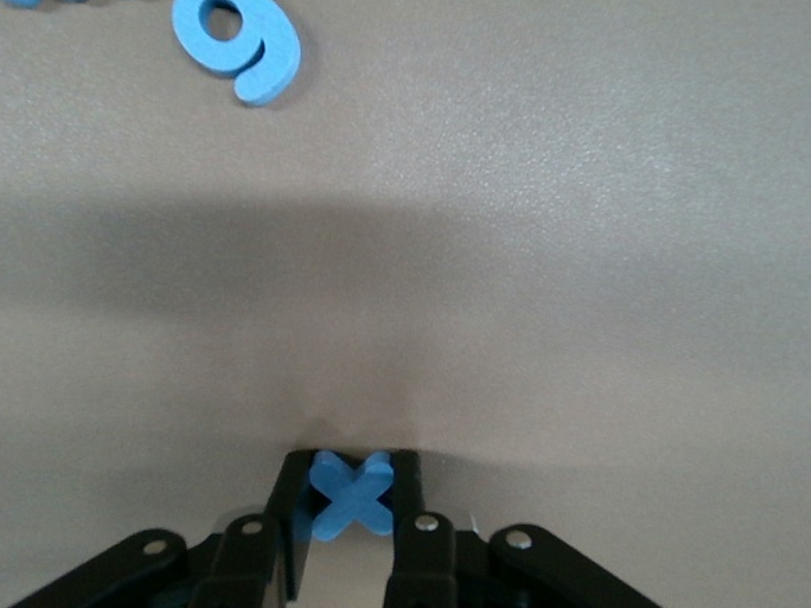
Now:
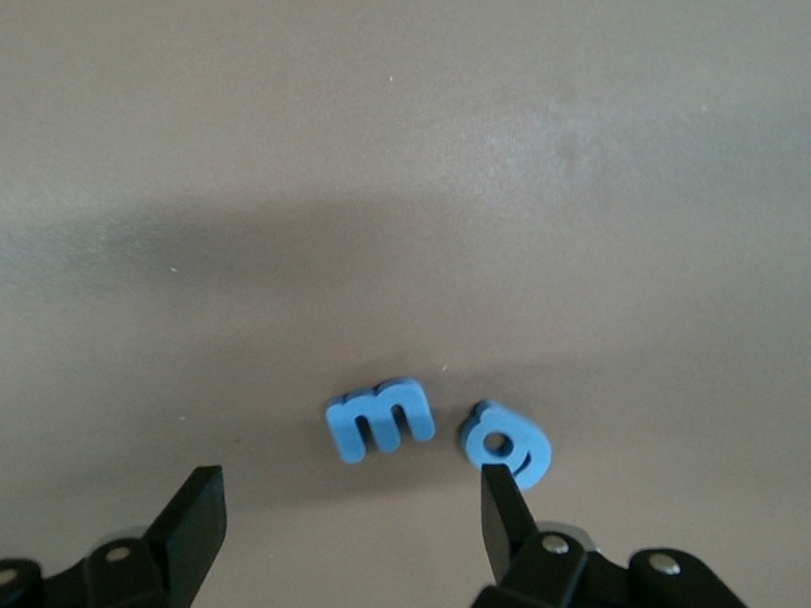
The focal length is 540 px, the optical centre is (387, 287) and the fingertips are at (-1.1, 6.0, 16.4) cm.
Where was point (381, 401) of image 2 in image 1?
out of view
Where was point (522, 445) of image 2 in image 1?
[255, 27]
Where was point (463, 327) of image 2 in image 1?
out of view
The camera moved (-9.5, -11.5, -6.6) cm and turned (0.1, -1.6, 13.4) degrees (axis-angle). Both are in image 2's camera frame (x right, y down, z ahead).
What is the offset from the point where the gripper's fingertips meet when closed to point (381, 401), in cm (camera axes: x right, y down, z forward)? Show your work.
Same point in image 1: out of view, so can't triangulate
Depth ~ 19.9 cm
Right of the camera = (x - centre x) * depth / focal length = (381 - 387) * 19.9 / 540 = -0.2 cm
Down from the camera = (y - centre y) * depth / focal length = (401 - 287) * 19.9 / 540 = 4.2 cm
From the fingertips = (right, down, depth) - fingertips = (-0.2, 4.2, 19.9) - (-1.1, 6.0, 16.4) = (0.9, -1.8, 3.5) cm
Between the fingers? no
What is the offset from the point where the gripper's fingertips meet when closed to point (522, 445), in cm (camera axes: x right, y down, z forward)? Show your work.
Same point in image 1: (255, 27)
Lens distortion: small
Without the rotation = (255, 27) rotated by (-0.1, 1.6, -13.4) degrees = (215, 66)
Shift in y = 66 - 445 = -379 px
Pixels from centre = 66 - 287 = -221 px
Depth = (focal length * move down - pixels from centre * move ahead) / shift = (540 * (-11.5) - (-221) * (-6.6)) / (-379) = (-6210 - 1458.6) / (-379) = -7668.6 / (-379) = 20.2 cm
Right of the camera = (x - centre x) * depth / focal length = (522 - 387) * 20.2 / 540 = 5.0 cm
Down from the camera = (y - centre y) * depth / focal length = (445 - 287) * 20.2 / 540 = 5.9 cm
From the fingertips = (right, down, depth) - fingertips = (5.0, 5.9, 20.2) - (-1.1, 6.0, 16.4) = (6.1, -0.1, 3.8) cm
Between the fingers? no
